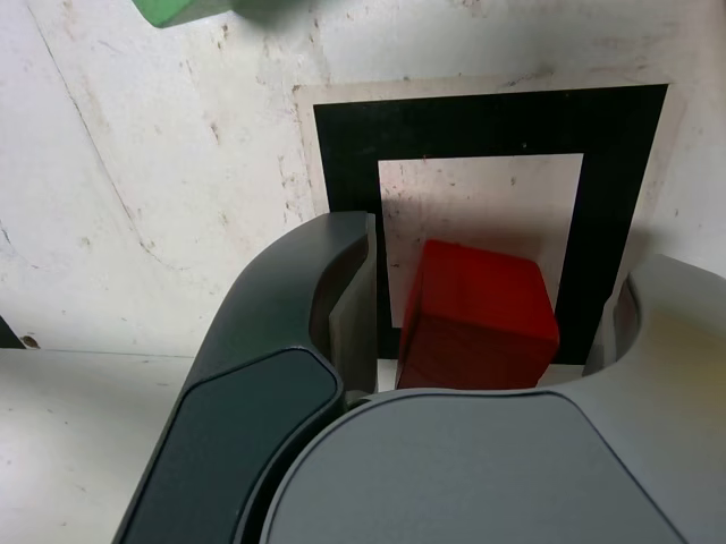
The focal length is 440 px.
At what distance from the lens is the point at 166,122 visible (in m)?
0.140

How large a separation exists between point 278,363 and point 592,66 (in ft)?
0.354

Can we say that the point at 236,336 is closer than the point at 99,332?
Yes

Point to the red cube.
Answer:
[479,321]

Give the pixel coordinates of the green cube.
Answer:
(183, 10)

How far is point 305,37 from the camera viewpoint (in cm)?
12.0

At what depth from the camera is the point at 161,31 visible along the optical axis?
0.124 metres

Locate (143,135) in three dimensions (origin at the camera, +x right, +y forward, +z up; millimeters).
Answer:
(-71, 144, 45)

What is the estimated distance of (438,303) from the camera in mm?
125

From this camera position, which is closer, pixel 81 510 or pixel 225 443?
pixel 225 443

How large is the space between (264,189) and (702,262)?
14.5 centimetres

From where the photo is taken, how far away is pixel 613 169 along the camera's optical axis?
0.128 metres

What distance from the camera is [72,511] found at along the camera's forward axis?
0.331 m

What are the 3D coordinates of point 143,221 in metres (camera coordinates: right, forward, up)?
(-0.081, 0.164, 0.019)

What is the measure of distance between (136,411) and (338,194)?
0.181m

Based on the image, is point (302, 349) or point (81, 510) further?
point (81, 510)

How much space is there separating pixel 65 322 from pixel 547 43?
22.3cm

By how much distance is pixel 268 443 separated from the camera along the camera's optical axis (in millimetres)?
62

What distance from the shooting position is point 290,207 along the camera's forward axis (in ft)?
0.498
